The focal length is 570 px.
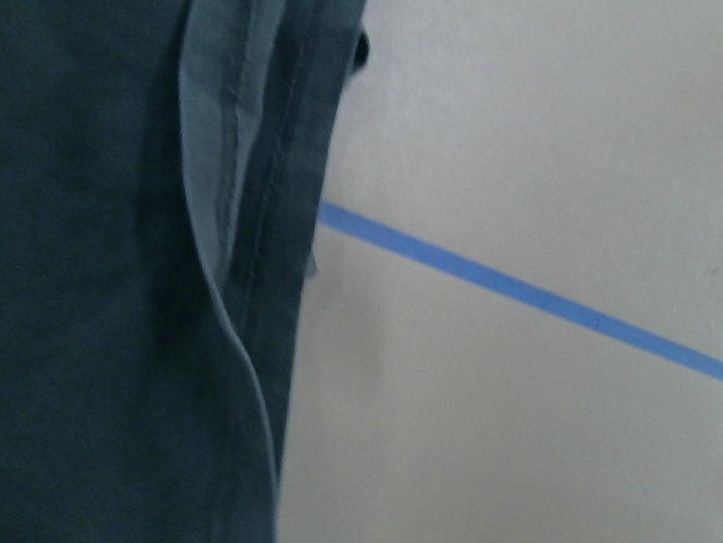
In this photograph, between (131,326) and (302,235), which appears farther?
(302,235)

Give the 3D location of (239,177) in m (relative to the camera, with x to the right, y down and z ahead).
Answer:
(-0.046, -0.036, 0.214)

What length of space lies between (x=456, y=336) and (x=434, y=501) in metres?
0.069

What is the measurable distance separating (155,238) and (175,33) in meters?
0.078

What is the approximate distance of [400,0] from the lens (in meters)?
0.260

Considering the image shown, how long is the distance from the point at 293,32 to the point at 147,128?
72mm

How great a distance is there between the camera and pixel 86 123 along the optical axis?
198 millimetres

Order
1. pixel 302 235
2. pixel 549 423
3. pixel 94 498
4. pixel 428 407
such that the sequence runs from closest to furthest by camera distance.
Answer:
1. pixel 94 498
2. pixel 302 235
3. pixel 428 407
4. pixel 549 423

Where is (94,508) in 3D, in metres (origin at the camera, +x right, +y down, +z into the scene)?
(-0.086, 0.076, 0.184)

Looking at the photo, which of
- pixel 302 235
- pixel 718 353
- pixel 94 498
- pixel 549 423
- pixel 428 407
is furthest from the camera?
pixel 718 353

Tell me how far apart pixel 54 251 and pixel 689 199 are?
0.315 meters

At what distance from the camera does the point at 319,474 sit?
22.0 centimetres

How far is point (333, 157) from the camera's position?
23.7 centimetres

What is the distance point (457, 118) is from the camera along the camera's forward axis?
264 millimetres

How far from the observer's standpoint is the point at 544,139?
28.2 cm

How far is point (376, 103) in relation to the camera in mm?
249

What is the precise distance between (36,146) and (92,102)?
0.080ft

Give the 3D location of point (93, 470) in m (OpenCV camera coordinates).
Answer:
(-0.087, 0.064, 0.185)

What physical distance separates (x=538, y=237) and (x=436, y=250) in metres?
0.057

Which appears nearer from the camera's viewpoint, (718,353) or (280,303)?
(280,303)

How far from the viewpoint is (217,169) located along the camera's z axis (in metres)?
0.211

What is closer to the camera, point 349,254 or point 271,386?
point 271,386

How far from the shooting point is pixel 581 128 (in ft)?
0.960
